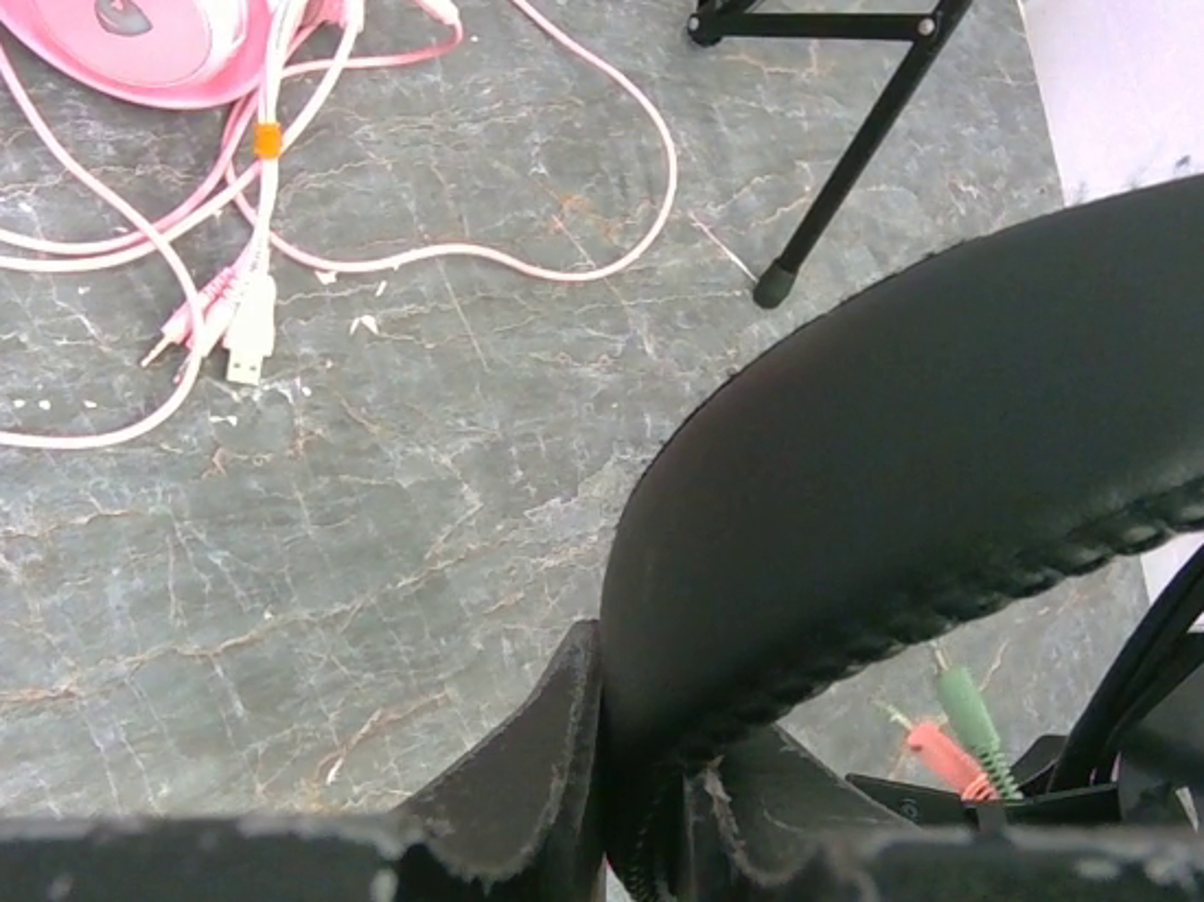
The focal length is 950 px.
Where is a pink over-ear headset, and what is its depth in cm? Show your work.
Position in the image: (165, 53)
Edge pixels: (38, 54), (265, 54)
Span in pixels = 265 - 38 = 227 px
Real span ≈ 7.7 cm
Distance from the camera = focal length * real span / span in pixels = 950 * 7.7 / 227 = 32.2 cm
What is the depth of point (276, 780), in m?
0.34
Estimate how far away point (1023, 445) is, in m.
0.07
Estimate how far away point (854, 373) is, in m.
0.08
